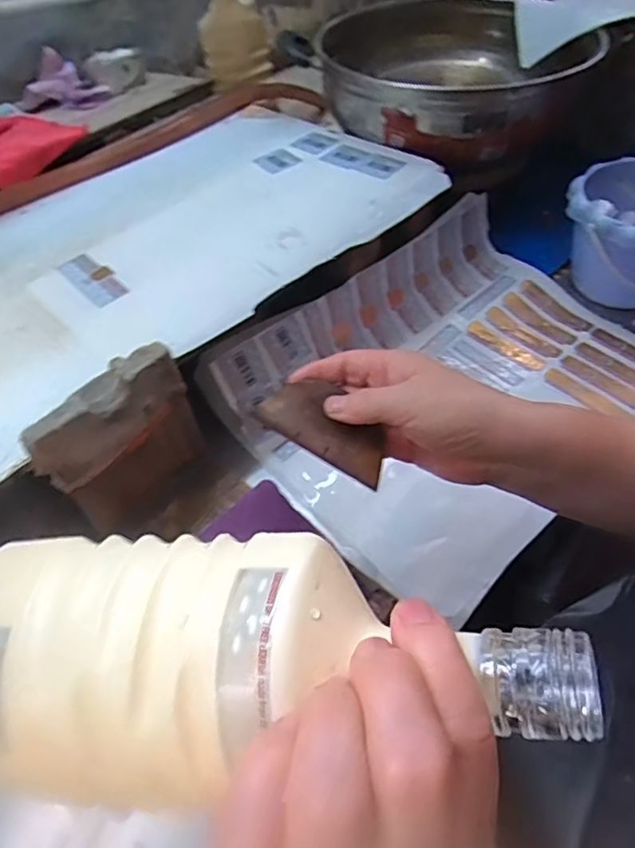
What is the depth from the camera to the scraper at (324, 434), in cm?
36.8
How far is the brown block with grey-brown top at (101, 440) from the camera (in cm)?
45.6
